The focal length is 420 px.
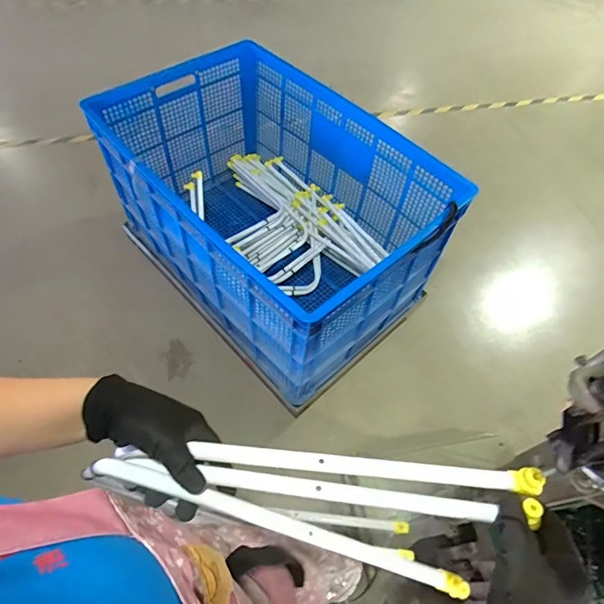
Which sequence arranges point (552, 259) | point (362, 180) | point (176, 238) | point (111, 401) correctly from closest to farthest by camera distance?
point (111, 401), point (176, 238), point (362, 180), point (552, 259)

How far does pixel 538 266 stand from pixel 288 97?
137.5cm

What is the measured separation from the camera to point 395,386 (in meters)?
1.524

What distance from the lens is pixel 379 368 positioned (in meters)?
1.573

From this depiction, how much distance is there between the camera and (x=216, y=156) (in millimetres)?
1816

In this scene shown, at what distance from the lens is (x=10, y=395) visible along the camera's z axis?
1.213 feet

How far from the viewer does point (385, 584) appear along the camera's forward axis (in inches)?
44.87

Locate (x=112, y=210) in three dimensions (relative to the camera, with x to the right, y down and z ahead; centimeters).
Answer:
(-93.2, -45.1, 208.5)

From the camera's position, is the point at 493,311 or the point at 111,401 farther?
the point at 493,311

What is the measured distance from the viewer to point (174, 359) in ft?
5.166

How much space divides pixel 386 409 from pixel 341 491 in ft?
3.609

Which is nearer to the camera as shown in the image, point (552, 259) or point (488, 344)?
point (488, 344)

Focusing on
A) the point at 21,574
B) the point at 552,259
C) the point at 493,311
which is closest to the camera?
the point at 21,574

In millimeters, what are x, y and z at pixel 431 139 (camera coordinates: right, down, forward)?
(784, -988, 2563)

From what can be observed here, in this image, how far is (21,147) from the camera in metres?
2.128

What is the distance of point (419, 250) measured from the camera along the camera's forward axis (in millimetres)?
1126

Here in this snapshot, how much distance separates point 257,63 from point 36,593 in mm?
1682

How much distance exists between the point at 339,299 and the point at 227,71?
3.478 feet

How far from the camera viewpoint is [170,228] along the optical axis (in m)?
1.314

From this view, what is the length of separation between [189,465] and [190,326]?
1.258 metres

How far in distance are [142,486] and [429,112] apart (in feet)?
8.578

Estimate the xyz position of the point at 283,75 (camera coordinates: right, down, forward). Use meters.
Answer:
(-0.065, -0.810, 1.514)

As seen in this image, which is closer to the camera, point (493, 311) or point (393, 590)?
point (393, 590)
